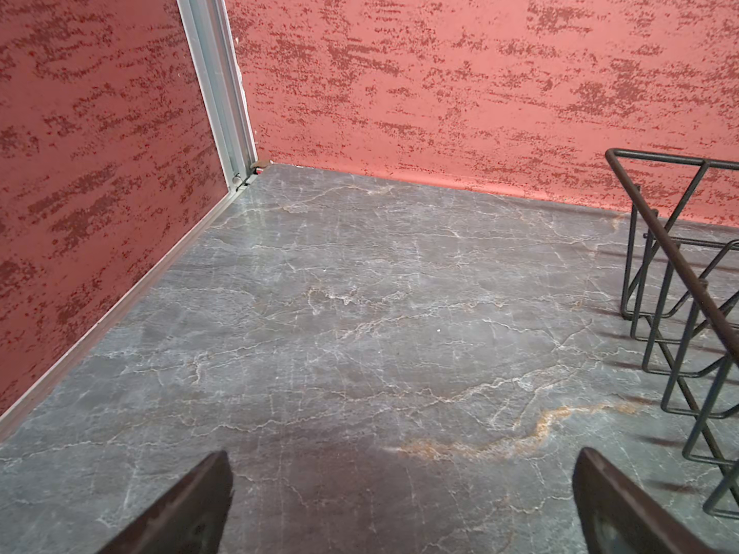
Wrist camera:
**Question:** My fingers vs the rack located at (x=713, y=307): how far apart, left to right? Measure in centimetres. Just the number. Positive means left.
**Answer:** -11.9

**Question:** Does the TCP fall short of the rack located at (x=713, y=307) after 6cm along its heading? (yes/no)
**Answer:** no

